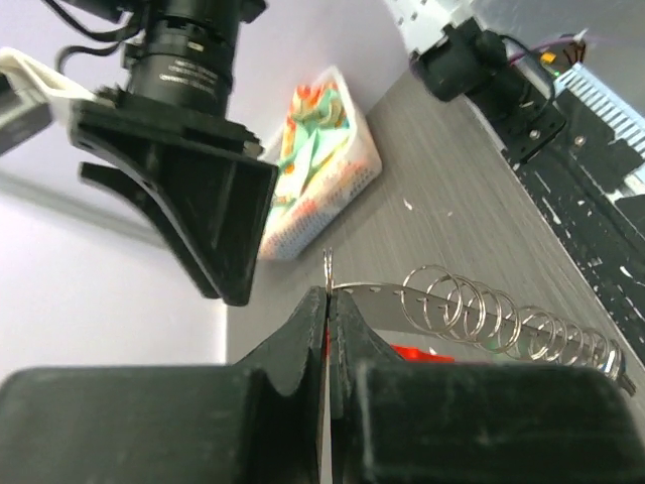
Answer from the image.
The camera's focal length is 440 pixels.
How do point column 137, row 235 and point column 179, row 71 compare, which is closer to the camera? point column 179, row 71
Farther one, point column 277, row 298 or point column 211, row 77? point column 277, row 298
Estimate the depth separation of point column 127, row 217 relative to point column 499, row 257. 52.9cm
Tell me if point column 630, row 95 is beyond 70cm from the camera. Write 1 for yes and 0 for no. 0
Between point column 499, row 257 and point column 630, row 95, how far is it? 21.3cm
